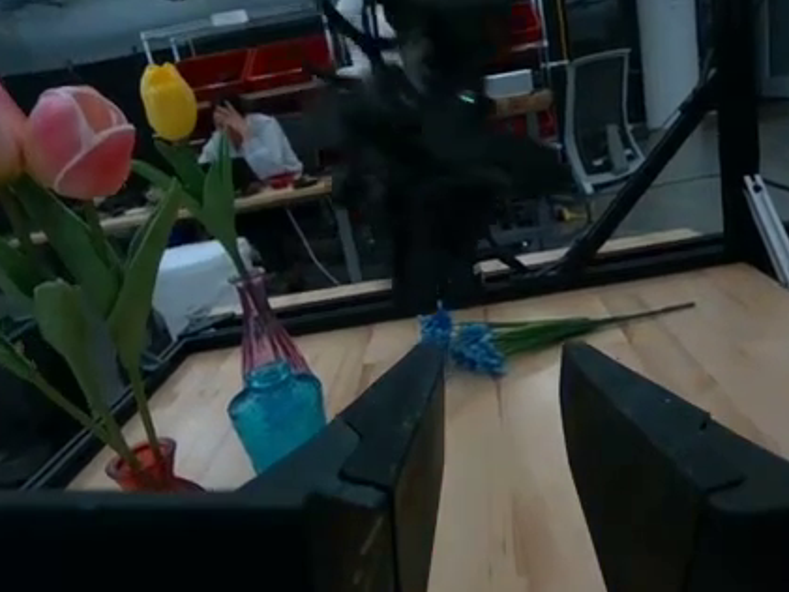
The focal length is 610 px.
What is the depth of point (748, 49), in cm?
70.6
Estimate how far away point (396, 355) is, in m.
0.693
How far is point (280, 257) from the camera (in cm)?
338.7
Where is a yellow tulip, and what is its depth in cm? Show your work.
Pixel: (171, 102)
Opposite edges: (168, 64), (168, 139)
Size in the image = 139 − 64 = 75 px
Physical size ≈ 5.8 cm
Depth = focal length × physical size ÷ size in the image = 610 × 5.8 ÷ 75 = 47.2 cm
